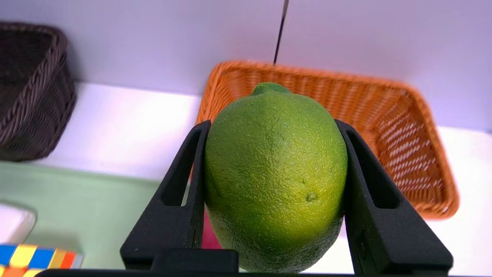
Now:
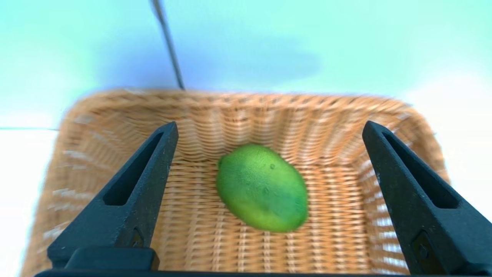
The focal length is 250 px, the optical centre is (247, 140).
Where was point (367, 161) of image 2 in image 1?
[382, 127]
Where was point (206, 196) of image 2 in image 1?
hidden
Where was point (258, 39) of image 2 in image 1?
[324, 31]
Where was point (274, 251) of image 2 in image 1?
hidden
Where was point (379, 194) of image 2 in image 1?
[390, 145]
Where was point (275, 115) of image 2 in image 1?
[325, 83]
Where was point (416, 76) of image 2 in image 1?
[408, 63]
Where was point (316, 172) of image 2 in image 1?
hidden
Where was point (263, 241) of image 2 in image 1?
hidden
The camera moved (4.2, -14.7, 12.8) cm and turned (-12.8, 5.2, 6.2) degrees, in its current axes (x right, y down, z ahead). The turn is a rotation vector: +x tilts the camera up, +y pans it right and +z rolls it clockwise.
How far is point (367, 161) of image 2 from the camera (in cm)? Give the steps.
In image 1: (382, 127)
Lens distortion: small
With the camera's turn undone = (382, 127) rotated by (12.8, -5.2, -6.2) degrees = (354, 58)
Shift in y = 58 - 161 = -103 px
Pixels from centre = 58 - 140 = -82 px
Depth = (focal length · move down - pixels from centre · move ahead) / shift = (250 · (-14.7) - (-82) · 12.8) / (-103) = (-3675 - (-1049.6)) / (-103) = -2625.4 / (-103) = 25.5 cm
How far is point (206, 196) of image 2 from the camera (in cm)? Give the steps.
In image 1: hidden, so can't triangulate
Estimated depth ≈ 24.5 cm
